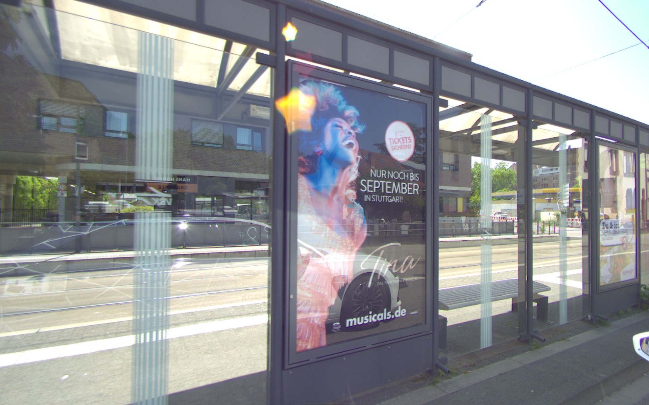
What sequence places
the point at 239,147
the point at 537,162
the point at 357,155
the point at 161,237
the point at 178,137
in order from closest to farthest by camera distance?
the point at 357,155 < the point at 537,162 < the point at 161,237 < the point at 178,137 < the point at 239,147

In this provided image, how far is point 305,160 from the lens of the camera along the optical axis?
7.07 feet

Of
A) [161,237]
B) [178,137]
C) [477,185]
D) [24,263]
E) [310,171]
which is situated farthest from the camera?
[178,137]

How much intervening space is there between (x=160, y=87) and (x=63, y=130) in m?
0.48

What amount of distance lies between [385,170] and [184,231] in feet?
36.9

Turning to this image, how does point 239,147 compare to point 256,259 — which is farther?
point 239,147

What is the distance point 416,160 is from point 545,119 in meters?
1.95

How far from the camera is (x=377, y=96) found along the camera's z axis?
7.97 ft

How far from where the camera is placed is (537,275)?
6.62m

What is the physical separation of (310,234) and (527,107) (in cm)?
282

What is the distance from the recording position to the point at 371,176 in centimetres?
241

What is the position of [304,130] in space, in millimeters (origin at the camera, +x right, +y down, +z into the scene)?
(-147, -465, 2153)

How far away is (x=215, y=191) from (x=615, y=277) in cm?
2091

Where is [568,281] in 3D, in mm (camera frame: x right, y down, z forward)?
(4444, 1364, 6134)

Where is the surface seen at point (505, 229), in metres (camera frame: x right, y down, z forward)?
(11.63, 1.53, 21.72)

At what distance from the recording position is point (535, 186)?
58331 millimetres

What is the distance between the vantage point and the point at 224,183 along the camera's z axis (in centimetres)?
2231

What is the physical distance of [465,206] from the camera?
34.3 m

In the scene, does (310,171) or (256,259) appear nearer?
(310,171)

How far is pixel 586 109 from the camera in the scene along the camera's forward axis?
13.5 ft

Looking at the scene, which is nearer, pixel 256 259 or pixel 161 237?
pixel 256 259

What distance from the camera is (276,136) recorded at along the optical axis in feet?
6.60

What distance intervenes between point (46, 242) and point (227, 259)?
18.1 feet
